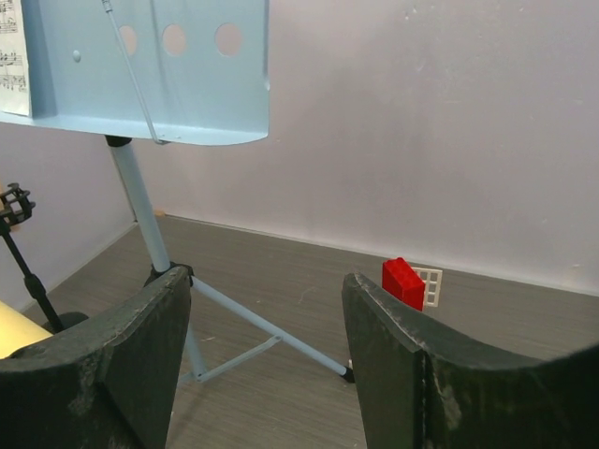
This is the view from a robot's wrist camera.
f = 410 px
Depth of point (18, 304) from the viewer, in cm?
83.3
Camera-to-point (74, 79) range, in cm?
31.8
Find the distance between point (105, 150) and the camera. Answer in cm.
103.8
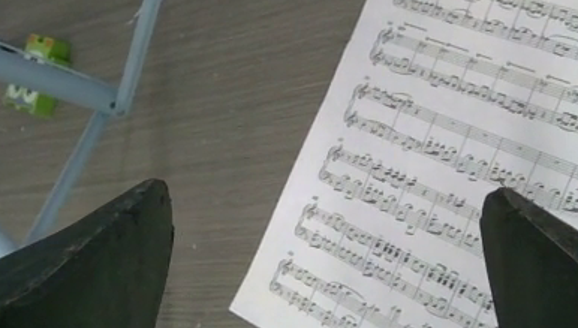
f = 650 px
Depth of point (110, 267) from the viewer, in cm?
11.2
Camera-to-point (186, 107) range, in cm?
51.6
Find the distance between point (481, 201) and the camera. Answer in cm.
37.8
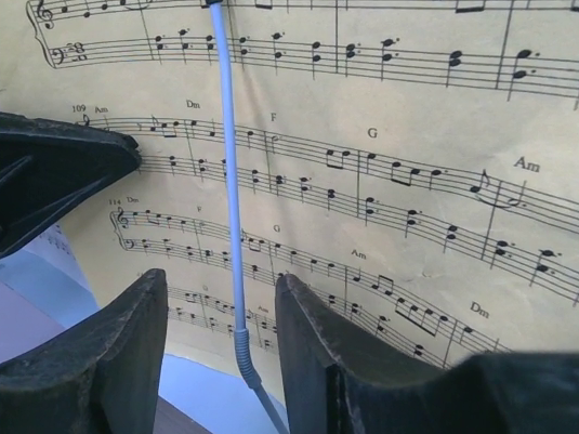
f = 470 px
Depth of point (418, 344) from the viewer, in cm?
14.8
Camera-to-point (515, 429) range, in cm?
3.3
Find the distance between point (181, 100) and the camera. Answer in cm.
14.8
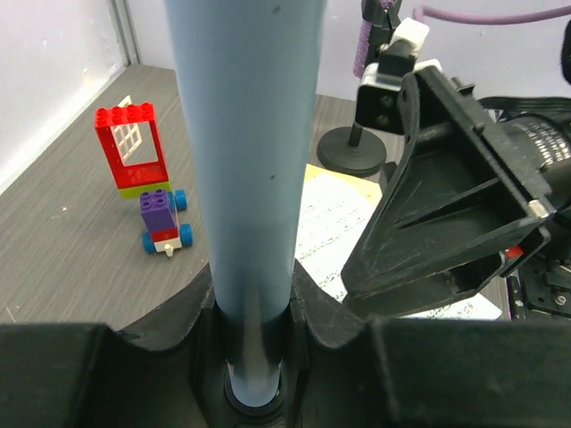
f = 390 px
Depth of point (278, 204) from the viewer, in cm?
7.0
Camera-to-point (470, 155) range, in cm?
18.2
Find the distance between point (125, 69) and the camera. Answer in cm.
76.8
